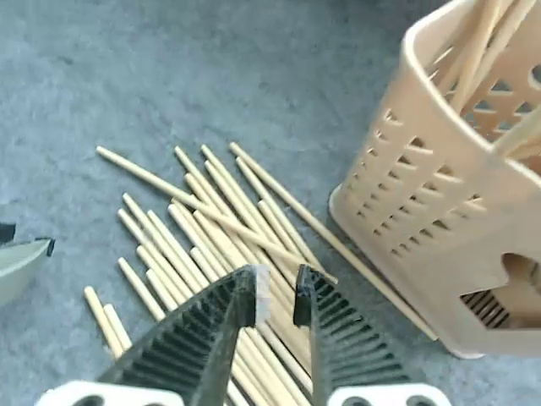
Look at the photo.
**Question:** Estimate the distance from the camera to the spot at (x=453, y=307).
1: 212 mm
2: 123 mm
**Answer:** 1: 212 mm

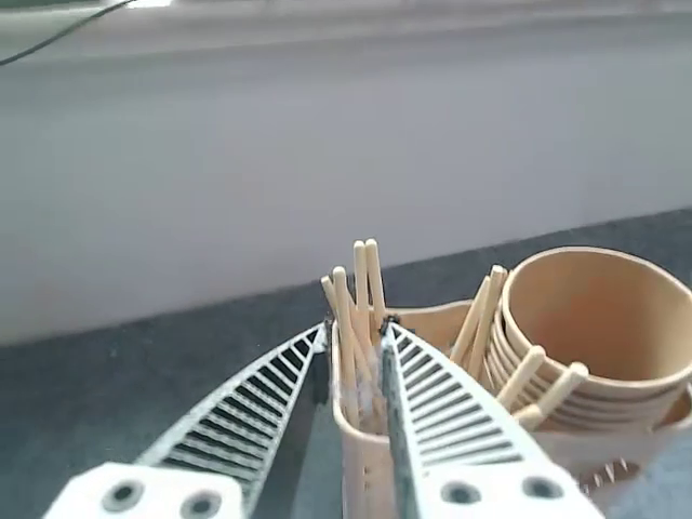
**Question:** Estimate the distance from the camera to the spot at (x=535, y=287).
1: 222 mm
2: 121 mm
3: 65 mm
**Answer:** 1: 222 mm

